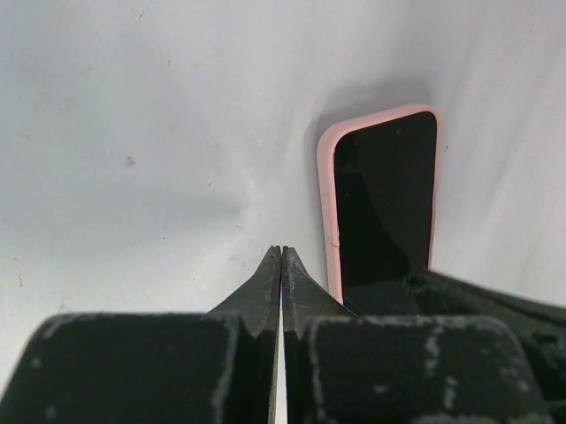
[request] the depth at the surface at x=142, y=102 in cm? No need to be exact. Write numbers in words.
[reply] thirteen centimetres
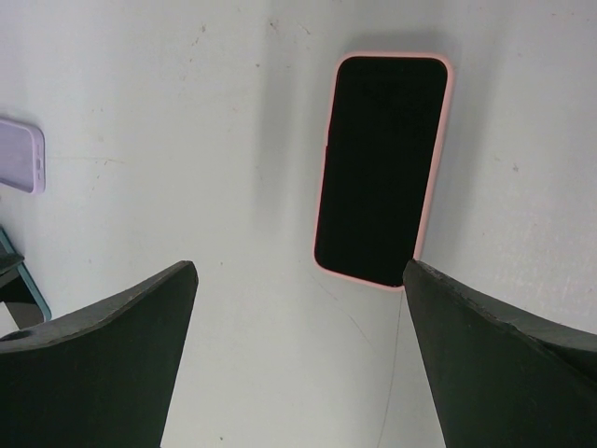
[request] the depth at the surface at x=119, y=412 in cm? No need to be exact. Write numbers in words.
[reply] nine centimetres
